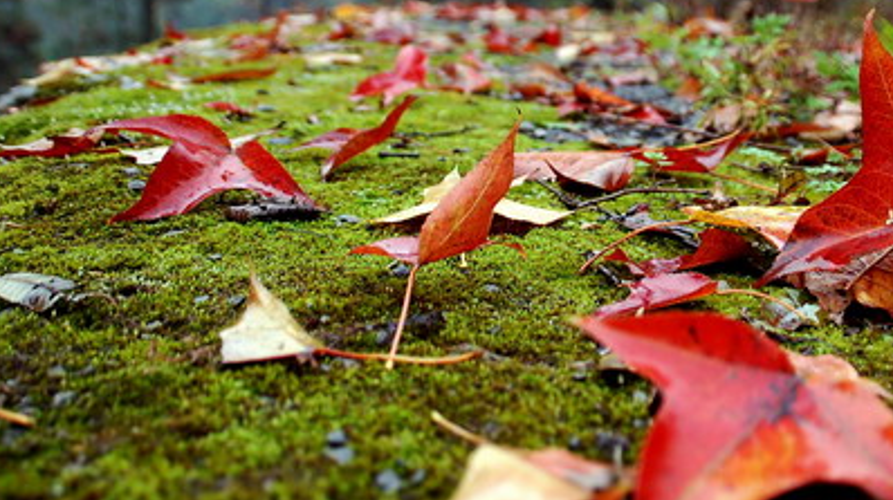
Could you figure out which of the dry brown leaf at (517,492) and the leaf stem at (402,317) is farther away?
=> Depth comparison of the dry brown leaf at (517,492) and the leaf stem at (402,317): the farther is the leaf stem.
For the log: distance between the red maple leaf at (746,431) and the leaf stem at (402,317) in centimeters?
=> From the red maple leaf at (746,431) to the leaf stem at (402,317) it is 12.8 centimetres.
